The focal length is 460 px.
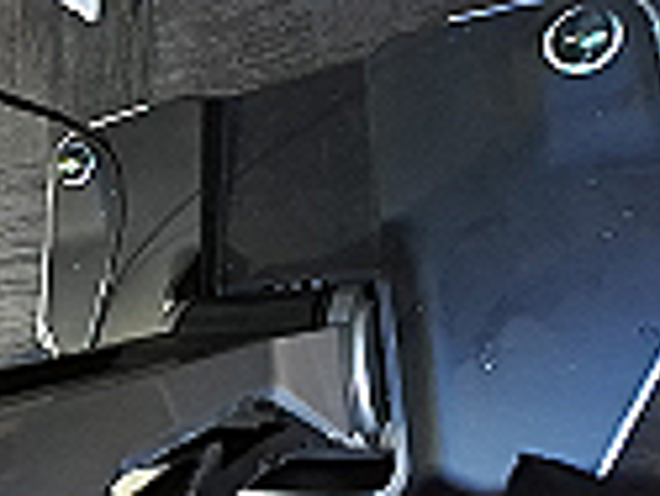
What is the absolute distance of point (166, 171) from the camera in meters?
0.511

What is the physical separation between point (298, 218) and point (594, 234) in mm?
260

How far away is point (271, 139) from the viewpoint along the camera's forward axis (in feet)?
1.706

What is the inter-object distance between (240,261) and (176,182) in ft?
0.383

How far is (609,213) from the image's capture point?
37.0cm

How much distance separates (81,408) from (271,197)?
382 mm

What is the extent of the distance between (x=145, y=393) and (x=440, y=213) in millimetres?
309

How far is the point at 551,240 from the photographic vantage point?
37.8 cm

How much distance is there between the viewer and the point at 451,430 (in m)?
0.372

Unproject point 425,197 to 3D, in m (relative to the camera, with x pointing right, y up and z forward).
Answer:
(0.082, 0.044, 0.415)

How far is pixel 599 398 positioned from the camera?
0.349 metres

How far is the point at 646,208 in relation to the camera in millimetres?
364

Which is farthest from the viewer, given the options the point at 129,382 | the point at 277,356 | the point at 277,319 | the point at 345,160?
the point at 345,160

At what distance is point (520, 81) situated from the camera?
0.407 meters

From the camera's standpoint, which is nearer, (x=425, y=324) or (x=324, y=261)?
(x=425, y=324)

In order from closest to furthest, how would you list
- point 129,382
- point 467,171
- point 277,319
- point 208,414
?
point 129,382 < point 208,414 < point 277,319 < point 467,171

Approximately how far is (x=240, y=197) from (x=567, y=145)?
31.6 cm

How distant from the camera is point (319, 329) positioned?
29.7cm

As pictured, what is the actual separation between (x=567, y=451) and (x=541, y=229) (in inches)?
6.53

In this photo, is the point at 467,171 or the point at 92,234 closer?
the point at 467,171

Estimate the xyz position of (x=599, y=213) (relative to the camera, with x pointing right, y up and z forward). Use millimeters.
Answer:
(205, 26, 372)

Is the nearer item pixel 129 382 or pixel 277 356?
pixel 129 382

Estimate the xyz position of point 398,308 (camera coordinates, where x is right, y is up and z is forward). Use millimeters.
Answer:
(58, -52, 401)
